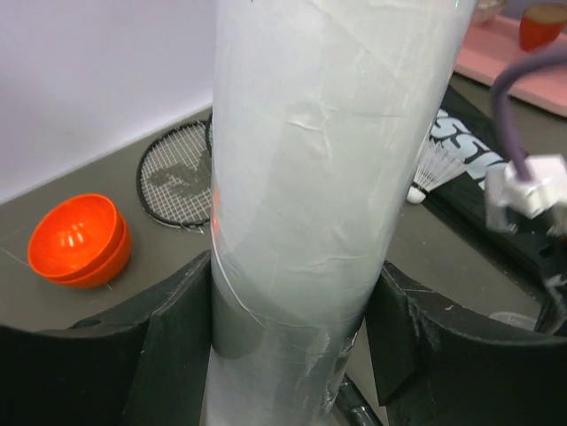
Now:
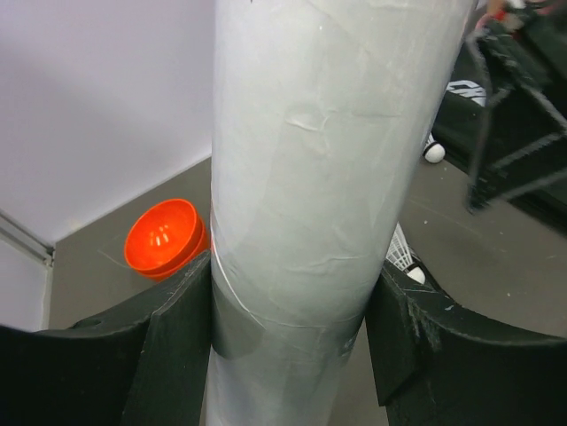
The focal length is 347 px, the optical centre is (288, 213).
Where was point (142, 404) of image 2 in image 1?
on the gripper
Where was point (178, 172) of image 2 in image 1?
[95, 158]
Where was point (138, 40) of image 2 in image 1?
[41, 0]
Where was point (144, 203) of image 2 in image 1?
[54, 192]
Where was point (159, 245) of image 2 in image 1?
[72, 246]
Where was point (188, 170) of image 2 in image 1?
[107, 156]
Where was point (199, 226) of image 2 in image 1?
[120, 226]
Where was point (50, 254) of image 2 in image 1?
out of view
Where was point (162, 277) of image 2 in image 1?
[76, 283]
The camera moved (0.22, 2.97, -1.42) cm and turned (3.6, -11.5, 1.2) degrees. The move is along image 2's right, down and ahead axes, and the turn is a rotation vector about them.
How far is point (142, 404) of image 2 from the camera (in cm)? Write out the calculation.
Match in image 1: it moves with the camera, so can't triangulate
Estimated depth ≈ 7.2 cm
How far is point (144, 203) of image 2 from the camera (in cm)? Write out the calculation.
Match in image 1: (54, 192)
Lens distortion: small
Corrected for the turn = (54, 192) rotated by (-3.6, 11.5, -1.2) degrees = (144, 219)
Shift in y = 219 - 203 = 16 px
Pixels from centre = 219 - 213 = 6 px
Depth = (focal length × move down - pixels from centre × move ahead) / shift = (347 × 2.97 - 6 × (-1.42)) / 16 = (1030.59 - (-8.52)) / 16 = 1039.11 / 16 = 64.9 cm
